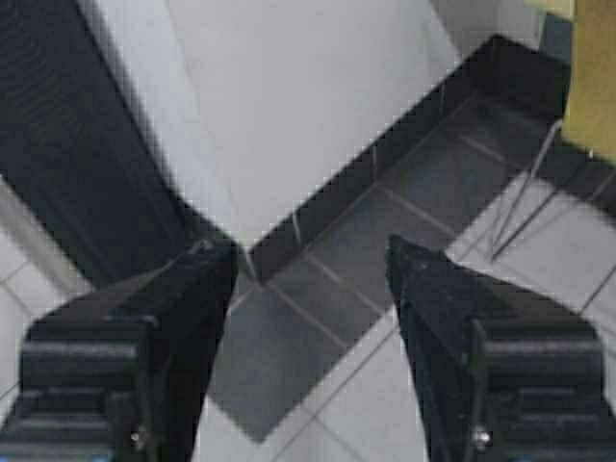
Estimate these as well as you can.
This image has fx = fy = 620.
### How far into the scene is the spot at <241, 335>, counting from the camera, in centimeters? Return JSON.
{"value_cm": 138.8}

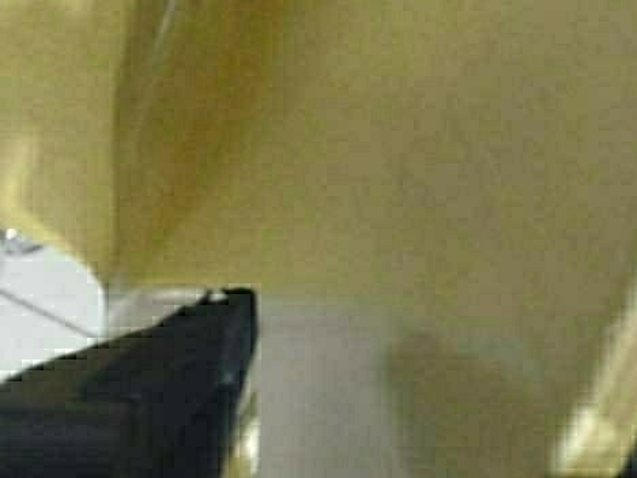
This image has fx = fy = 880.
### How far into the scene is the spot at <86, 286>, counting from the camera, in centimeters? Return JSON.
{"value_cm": 104.9}

